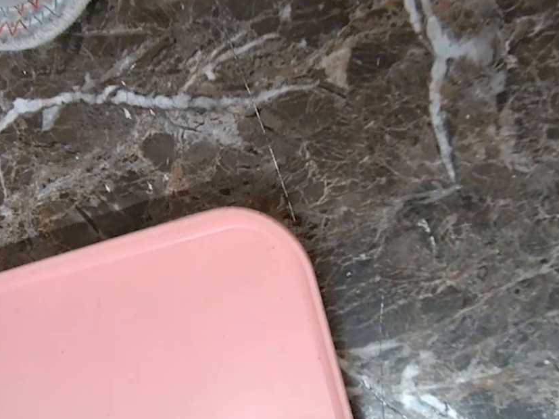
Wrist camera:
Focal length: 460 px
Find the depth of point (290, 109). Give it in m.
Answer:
0.189m
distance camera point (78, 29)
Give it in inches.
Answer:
8.1in
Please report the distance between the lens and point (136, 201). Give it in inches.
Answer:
8.2in
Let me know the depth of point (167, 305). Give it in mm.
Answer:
206mm
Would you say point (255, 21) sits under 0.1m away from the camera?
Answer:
No
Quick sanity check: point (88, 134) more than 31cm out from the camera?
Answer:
No
